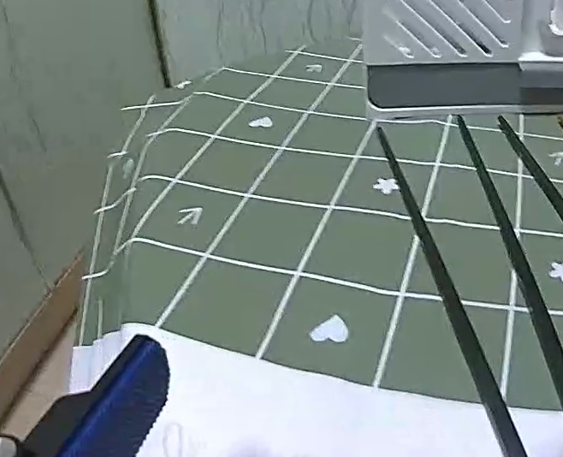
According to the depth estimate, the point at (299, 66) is 42 cm from the camera.
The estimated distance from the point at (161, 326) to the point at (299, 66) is 27 cm.
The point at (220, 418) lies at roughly 19 cm from the camera.
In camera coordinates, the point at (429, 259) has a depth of 24 cm.
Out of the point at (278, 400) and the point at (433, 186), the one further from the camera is the point at (433, 186).
